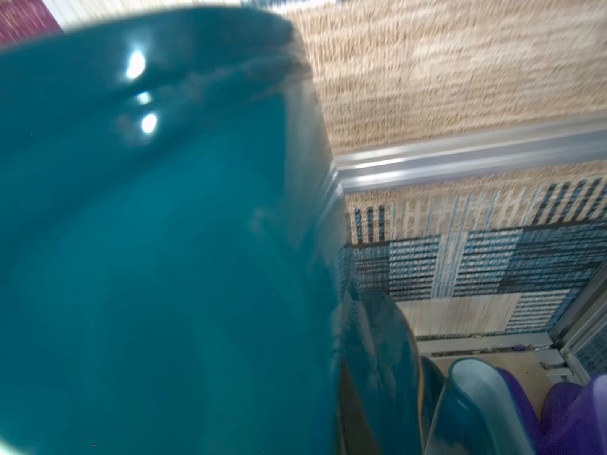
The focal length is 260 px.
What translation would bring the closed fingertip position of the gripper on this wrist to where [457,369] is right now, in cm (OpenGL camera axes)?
(12.0, -5.9, -10.8)

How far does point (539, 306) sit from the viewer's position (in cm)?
41.7

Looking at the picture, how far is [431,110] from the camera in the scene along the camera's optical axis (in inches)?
9.32

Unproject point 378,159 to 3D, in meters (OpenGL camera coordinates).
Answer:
(0.075, 0.063, -0.249)

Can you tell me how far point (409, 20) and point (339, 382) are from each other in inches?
9.37

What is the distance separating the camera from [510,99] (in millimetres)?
224

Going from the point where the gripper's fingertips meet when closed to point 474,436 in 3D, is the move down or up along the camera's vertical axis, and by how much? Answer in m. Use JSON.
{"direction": "down", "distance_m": 0.099}

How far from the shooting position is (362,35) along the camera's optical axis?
202 millimetres

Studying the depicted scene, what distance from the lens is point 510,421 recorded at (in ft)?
0.569

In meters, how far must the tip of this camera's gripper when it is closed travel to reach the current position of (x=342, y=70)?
0.219

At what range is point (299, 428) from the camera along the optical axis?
0.064 m

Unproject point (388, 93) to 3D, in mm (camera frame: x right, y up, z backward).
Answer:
(79, 115, -230)

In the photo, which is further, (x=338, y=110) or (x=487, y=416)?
(x=338, y=110)

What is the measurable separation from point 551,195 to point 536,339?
1.026 ft

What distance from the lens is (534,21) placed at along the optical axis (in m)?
0.187

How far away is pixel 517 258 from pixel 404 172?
0.257 m

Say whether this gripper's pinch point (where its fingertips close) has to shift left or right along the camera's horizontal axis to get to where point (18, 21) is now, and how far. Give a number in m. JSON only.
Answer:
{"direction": "left", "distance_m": 0.226}

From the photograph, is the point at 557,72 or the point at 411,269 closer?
the point at 557,72

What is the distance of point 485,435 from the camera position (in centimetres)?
17.8

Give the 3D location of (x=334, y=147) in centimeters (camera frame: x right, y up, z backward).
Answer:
(3.4, 7.9, -27.0)

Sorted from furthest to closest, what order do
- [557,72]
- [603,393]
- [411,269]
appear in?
[411,269] > [557,72] > [603,393]

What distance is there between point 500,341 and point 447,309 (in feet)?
0.440

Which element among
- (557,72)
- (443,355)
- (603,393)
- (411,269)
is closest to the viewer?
(603,393)

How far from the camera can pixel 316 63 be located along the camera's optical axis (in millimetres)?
218

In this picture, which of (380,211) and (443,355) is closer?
(380,211)

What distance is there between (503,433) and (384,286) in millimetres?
253

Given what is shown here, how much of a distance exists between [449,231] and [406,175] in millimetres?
144
